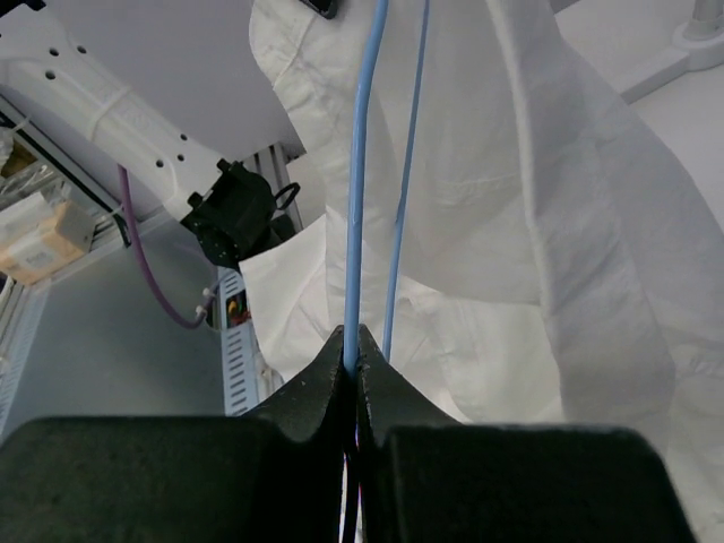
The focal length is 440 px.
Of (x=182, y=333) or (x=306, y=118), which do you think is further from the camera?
(x=182, y=333)

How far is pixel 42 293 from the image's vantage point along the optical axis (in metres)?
0.76

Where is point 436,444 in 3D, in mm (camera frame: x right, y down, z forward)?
(6, 13, 33)

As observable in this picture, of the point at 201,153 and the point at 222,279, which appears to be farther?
the point at 222,279

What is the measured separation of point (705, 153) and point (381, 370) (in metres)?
0.45

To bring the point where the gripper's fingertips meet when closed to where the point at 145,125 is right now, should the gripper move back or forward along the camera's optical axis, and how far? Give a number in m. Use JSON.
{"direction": "forward", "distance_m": 0.235}

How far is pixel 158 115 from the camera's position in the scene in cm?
39.6

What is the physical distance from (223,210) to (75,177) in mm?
413

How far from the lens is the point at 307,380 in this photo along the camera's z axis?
0.10 metres

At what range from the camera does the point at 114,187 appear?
2.348ft

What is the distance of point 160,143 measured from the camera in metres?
0.39

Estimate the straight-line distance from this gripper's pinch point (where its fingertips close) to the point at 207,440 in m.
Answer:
0.12

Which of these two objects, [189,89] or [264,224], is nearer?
[264,224]

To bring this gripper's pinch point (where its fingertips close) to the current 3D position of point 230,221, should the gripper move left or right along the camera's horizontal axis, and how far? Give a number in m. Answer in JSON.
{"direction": "left", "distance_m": 0.120}

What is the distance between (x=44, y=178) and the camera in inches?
40.11

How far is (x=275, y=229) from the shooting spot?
0.58 meters

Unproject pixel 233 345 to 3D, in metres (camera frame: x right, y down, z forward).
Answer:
(-0.144, 0.079, 0.497)

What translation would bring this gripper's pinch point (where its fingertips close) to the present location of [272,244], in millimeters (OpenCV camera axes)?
(-93, -53, 329)

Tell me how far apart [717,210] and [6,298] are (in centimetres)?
104.6

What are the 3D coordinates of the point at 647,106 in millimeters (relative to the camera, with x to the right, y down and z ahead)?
(302, -178, 464)

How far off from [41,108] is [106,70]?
334 mm

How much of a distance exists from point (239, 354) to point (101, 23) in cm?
46.3

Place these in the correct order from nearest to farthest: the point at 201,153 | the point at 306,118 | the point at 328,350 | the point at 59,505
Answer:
the point at 59,505, the point at 328,350, the point at 306,118, the point at 201,153

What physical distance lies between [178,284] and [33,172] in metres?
0.78

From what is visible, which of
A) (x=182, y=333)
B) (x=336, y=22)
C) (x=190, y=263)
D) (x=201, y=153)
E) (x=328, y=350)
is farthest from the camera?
(x=190, y=263)

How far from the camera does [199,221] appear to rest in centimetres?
41.4

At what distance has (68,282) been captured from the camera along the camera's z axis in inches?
29.20
